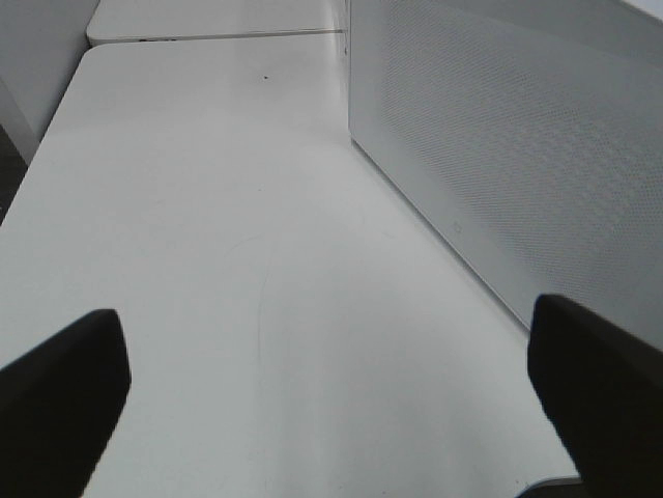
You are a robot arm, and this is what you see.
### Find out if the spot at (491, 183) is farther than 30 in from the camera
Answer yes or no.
no

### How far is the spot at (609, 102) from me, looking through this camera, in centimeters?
Approximately 25.1 cm.

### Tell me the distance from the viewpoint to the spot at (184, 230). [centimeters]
The camera is 47.6 cm from the spot at (184, 230).

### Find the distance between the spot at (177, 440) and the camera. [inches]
I'd estimate 13.7 in.

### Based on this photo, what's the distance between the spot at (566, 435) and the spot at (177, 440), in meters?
I'd say 0.301 m.

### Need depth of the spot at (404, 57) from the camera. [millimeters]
The spot at (404, 57) sits about 398 mm away.

